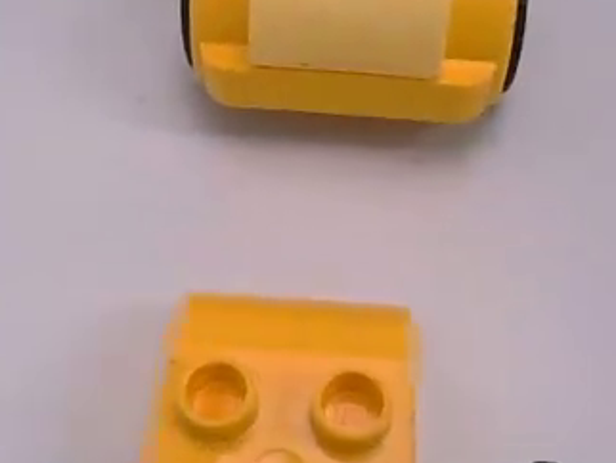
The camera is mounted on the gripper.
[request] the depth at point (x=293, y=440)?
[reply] about 88 mm
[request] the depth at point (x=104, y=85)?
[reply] about 153 mm
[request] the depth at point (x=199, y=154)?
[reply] about 142 mm
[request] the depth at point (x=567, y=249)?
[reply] about 130 mm
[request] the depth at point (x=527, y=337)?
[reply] about 120 mm
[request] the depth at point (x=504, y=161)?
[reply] about 142 mm
